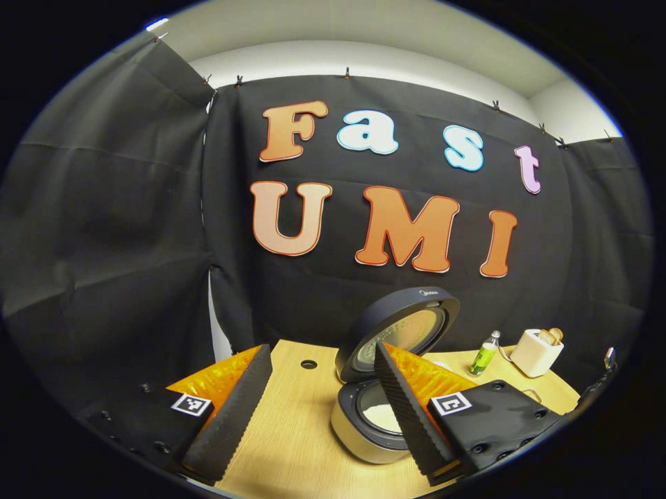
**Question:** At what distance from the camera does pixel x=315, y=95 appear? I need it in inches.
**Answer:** ~28.9in

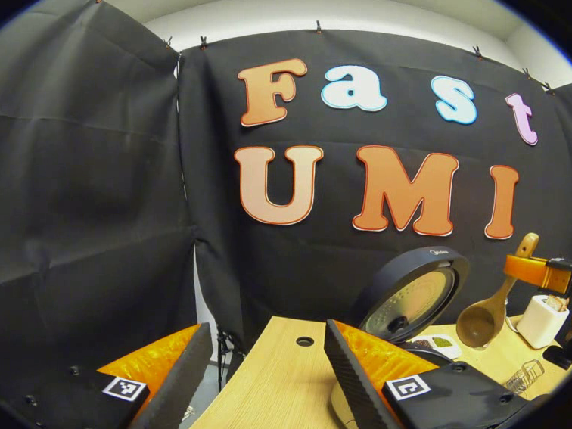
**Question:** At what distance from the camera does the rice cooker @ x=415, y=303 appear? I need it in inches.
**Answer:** ~14.3in

